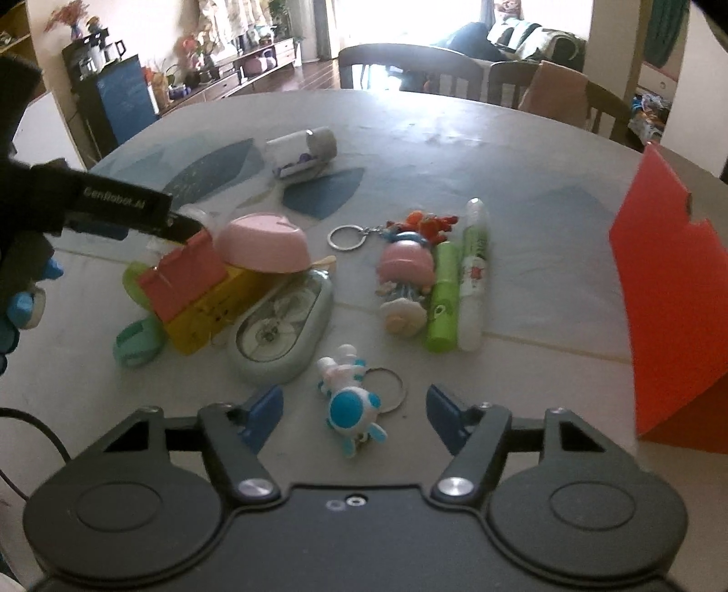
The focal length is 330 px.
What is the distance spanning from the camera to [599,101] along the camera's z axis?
578 mm

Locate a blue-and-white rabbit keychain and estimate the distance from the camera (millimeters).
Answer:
(351, 405), 157 millimeters

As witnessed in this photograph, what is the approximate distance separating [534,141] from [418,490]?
40.4 centimetres

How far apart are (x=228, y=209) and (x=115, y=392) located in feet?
0.562

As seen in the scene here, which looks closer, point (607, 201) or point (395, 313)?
point (395, 313)

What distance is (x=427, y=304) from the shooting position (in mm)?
199

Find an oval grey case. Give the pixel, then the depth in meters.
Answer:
(282, 326), 0.192 meters

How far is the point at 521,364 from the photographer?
170mm

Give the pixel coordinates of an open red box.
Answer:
(674, 292)

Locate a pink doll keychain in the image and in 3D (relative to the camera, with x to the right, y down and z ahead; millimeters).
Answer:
(405, 278), at (30, -23, 193)

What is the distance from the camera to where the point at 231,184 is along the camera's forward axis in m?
0.290

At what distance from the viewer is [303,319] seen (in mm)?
195

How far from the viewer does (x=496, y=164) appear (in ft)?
0.928

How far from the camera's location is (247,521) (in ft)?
0.162

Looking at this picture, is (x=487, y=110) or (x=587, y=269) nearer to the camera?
(x=587, y=269)

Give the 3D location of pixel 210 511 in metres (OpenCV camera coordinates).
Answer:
(-0.025, 0.033, 0.049)

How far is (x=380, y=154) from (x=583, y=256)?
0.202 metres

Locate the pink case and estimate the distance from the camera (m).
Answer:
(264,246), 0.194 m

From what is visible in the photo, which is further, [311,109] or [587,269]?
[311,109]

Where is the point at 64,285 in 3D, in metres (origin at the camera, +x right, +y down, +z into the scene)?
(-0.261, -0.031, 0.230)

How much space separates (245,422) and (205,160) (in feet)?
1.129

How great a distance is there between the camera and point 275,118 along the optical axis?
385 millimetres
